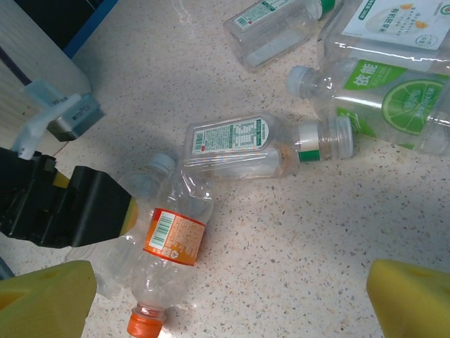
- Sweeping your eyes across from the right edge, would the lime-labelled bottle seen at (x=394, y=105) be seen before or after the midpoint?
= before
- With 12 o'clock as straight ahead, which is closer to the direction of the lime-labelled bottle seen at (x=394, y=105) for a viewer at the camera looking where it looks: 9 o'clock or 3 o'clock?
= 3 o'clock
